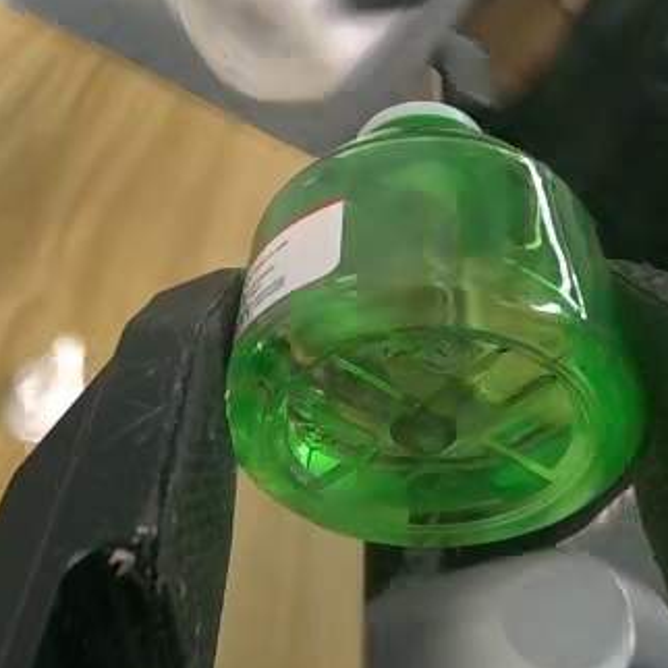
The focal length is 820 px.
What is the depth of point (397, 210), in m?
0.086
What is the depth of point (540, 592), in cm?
40.4
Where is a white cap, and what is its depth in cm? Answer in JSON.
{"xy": [50, 384], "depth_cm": 32.3}
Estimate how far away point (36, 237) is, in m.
0.413
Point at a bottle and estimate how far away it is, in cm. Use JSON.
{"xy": [432, 391], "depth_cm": 8.1}
